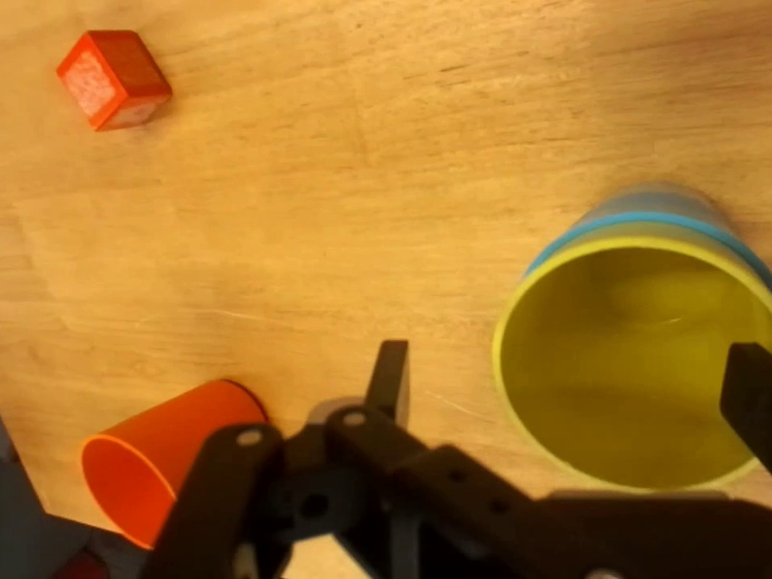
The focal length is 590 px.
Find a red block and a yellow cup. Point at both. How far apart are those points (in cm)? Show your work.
Red block: at (113, 79), depth: about 29.0 cm
Yellow cup: at (634, 306), depth: about 24.9 cm
Offset across the image: about 26.8 cm
Depth offset = 29.0 - 24.9 = 4.1 cm
Total distance = sqrt(offset across the image^2 + depth offset^2) = sqrt(26.8^2 + 4.1^2) = 27.1 cm
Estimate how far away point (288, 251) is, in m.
0.324
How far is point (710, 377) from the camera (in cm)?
20.5
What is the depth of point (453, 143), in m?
0.262
